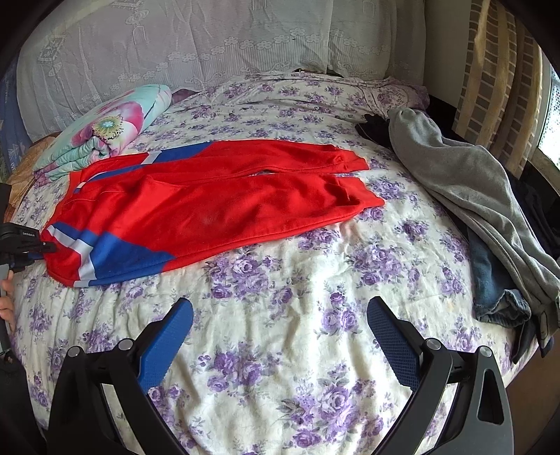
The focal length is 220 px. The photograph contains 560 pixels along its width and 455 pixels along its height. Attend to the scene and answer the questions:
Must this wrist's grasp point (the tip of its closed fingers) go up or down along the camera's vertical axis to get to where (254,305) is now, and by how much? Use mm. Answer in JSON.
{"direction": "down", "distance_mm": 25}

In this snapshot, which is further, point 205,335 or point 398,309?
point 398,309

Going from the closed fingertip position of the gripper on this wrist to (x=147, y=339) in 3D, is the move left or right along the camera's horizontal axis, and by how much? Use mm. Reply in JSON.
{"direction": "left", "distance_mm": 55}

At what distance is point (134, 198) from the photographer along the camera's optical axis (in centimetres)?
26.3

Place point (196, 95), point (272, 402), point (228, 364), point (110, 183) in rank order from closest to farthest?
point (272, 402) → point (228, 364) → point (110, 183) → point (196, 95)

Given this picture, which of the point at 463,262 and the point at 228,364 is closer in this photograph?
the point at 228,364

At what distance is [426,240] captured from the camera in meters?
0.26

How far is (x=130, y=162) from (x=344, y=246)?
1.478 feet

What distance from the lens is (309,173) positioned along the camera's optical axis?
1.090ft

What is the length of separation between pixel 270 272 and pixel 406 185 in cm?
31.5

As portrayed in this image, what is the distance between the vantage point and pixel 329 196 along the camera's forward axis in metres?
0.31

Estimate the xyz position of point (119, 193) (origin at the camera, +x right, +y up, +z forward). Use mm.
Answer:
(-274, 77, 285)

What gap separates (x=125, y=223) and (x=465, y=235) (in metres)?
0.53

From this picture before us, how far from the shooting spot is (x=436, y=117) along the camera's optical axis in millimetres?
559

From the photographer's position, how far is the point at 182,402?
0.406 feet

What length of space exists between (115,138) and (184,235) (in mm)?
378

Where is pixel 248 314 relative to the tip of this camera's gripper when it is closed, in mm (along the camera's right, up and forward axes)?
(-30, -31, 56)

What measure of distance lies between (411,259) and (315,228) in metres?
0.13

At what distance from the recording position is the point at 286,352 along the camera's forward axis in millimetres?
160

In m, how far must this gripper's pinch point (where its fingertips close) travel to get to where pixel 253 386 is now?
0.08

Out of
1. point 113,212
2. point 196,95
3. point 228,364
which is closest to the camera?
point 228,364

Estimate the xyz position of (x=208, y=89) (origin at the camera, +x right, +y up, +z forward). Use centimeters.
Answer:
(-26.4, 54.0, 61.2)

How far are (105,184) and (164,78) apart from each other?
0.57 m

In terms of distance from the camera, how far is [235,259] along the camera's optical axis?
22.5 centimetres

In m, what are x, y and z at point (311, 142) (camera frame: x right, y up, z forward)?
(0.067, 0.213, 0.438)

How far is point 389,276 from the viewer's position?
0.22 m

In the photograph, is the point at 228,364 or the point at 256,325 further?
the point at 256,325
